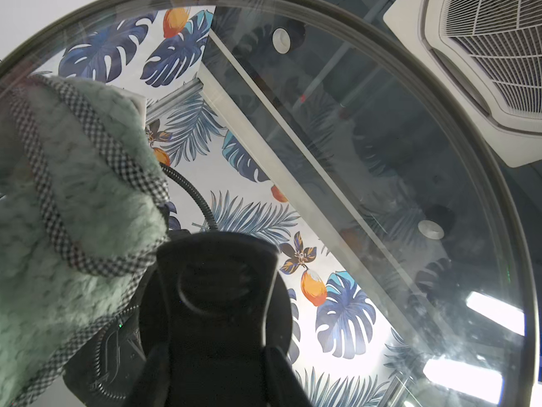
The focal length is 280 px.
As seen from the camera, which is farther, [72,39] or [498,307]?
[498,307]

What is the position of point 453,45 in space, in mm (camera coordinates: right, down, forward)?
(763, -637, 1371)

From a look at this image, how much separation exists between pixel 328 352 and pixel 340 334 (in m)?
0.060

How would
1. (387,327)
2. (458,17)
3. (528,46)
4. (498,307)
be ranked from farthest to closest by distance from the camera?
(458,17), (528,46), (387,327), (498,307)

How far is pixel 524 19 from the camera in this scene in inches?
45.99

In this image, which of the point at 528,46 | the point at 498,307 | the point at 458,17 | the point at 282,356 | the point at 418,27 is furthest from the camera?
the point at 418,27

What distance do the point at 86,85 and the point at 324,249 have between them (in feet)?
2.738

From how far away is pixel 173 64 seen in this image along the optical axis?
713 millimetres

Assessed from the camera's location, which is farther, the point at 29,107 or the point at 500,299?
the point at 500,299

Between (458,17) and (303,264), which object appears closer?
(303,264)

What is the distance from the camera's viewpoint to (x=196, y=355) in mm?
81

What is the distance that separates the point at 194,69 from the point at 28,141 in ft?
2.622

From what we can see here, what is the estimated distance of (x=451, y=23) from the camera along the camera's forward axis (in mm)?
1339

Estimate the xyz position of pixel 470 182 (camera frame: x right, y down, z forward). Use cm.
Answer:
(9.5, -1.0, 15.8)

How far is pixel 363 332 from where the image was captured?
0.870 metres

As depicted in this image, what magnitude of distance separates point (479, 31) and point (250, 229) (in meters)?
1.207

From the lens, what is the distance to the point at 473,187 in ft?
0.518

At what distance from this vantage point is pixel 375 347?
87.2 cm

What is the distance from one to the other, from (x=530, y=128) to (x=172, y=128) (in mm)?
1442

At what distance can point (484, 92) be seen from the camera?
1.385 m

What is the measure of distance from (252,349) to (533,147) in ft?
5.647

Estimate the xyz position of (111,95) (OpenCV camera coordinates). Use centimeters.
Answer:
(-8.0, -5.1, 12.9)

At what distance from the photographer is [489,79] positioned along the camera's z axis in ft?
4.401
